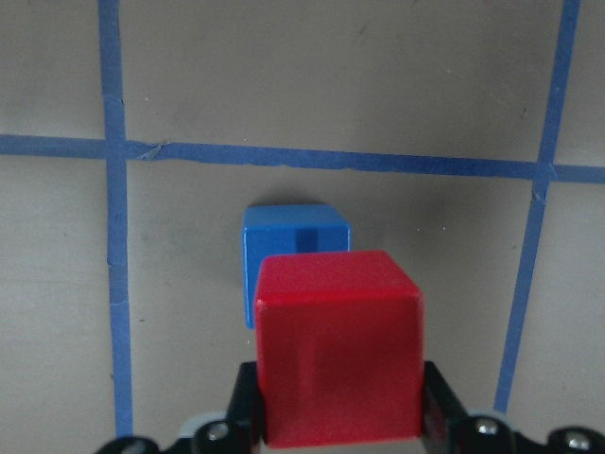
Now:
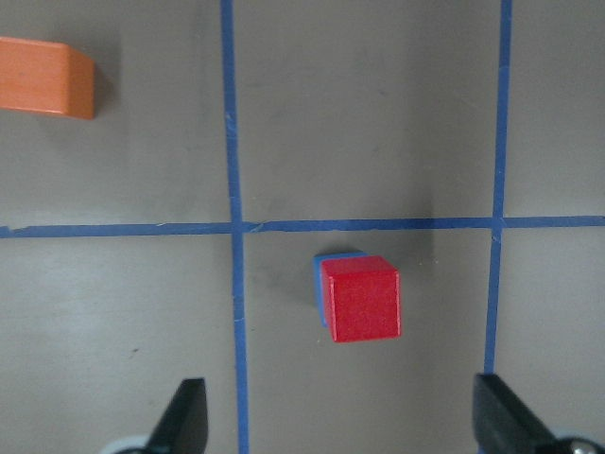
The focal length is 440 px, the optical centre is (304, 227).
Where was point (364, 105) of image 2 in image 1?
out of view
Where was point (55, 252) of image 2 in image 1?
out of view
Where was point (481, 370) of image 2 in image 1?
[493, 394]
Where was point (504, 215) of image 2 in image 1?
[555, 160]
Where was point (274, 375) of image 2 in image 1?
[177, 392]
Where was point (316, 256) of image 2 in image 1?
[249, 207]
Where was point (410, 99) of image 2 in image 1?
out of view
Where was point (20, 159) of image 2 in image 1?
out of view
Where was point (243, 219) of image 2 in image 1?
[126, 137]
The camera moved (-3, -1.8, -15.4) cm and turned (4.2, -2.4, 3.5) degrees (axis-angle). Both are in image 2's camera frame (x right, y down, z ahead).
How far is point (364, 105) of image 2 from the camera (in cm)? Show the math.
Same point in image 1: out of view, so can't triangulate
Depth ≈ 37.7 cm
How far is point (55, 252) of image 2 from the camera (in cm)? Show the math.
Same point in image 1: out of view, so can't triangulate
Depth ≈ 37.4 cm
